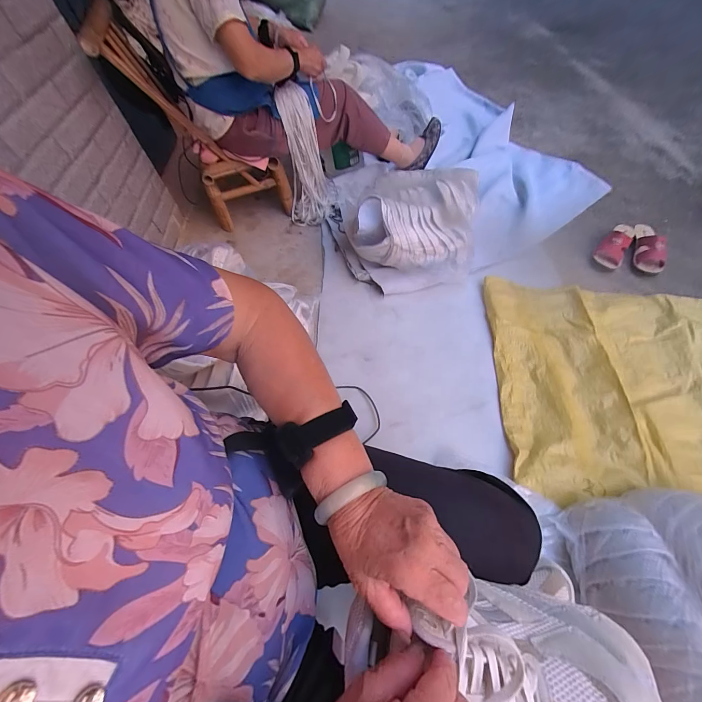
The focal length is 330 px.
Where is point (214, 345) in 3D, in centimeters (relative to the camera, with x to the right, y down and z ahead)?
(-11.3, -0.4, 27.1)

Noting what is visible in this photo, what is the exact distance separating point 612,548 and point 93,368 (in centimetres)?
79.7

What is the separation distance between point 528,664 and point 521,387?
69.6 centimetres

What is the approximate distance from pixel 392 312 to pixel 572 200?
909 millimetres

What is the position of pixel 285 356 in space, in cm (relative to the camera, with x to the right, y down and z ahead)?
(-5.8, 0.5, 29.2)

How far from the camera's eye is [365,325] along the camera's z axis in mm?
1003

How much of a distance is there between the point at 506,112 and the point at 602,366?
1.225 metres

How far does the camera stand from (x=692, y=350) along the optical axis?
915 mm

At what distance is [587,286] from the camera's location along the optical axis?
1025 mm

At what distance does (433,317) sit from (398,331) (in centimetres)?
11.3

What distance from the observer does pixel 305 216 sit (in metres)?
1.269

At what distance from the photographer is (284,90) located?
1051 mm

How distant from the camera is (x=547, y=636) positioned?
0.279m

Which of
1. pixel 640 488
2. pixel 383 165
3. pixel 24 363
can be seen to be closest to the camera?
pixel 24 363

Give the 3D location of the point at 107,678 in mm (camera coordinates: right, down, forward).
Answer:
(-118, 158, 159)

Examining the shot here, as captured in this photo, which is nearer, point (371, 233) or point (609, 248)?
point (371, 233)

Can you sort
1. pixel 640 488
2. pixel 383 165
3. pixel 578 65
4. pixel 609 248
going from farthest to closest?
pixel 578 65, pixel 383 165, pixel 609 248, pixel 640 488

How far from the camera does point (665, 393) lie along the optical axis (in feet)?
2.805

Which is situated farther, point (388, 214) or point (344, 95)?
point (344, 95)

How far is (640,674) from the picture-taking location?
0.881ft

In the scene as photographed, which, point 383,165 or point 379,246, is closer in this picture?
point 379,246

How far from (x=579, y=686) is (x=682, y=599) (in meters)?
0.442

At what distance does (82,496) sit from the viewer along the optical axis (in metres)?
0.162
